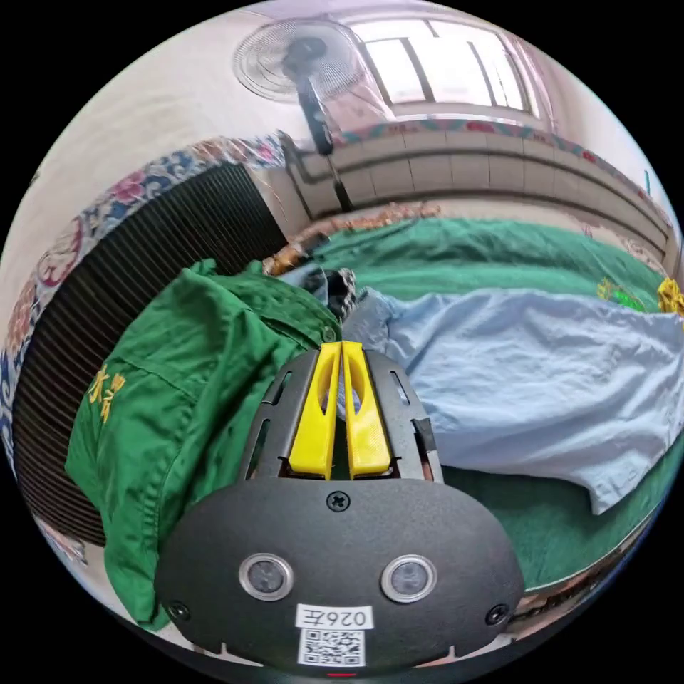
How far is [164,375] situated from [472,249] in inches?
31.47

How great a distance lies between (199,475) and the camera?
0.143 meters

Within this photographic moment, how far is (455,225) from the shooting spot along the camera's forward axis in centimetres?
59.2

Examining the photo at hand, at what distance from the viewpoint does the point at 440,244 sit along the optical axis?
571 mm

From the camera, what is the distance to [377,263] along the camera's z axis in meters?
0.639

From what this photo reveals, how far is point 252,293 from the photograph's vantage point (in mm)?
275

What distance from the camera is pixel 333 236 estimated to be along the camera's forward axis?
79.3cm

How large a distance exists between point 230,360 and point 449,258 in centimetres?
64.8

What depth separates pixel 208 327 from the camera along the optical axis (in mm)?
236

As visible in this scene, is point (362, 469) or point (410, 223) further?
point (410, 223)

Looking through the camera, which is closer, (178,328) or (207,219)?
(178,328)

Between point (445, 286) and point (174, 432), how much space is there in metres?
0.606

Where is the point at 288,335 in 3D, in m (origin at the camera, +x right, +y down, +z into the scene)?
(-0.072, -0.018, 0.255)

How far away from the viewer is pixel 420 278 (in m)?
0.532

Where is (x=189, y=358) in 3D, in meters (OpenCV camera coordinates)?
(-0.199, 0.013, 0.215)

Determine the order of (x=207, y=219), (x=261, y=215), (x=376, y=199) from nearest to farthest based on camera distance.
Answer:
(x=207, y=219), (x=261, y=215), (x=376, y=199)

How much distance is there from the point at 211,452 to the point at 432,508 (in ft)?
0.680
